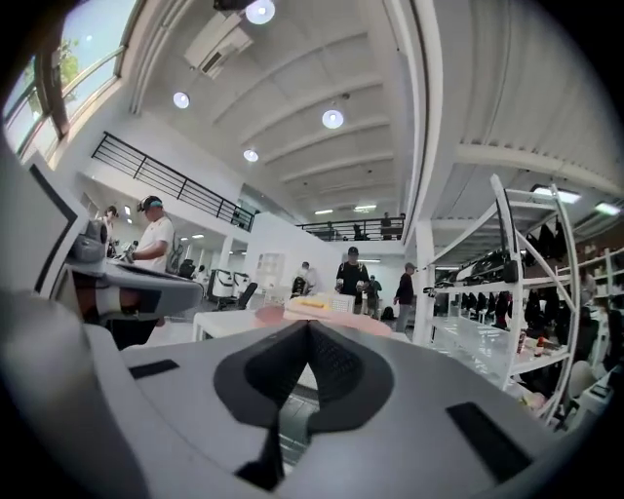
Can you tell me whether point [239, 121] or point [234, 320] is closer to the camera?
Point [234, 320].
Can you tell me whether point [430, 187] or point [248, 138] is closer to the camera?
Point [430, 187].
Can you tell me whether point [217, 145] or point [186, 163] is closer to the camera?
Point [186, 163].
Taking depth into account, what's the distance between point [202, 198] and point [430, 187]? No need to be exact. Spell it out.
Five hundred seventy-one centimetres.
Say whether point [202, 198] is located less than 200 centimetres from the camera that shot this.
Nope.
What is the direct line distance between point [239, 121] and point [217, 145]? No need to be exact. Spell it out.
One hundred nineteen centimetres.
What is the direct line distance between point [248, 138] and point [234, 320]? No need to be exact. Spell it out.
Six hundred fifty-one centimetres.
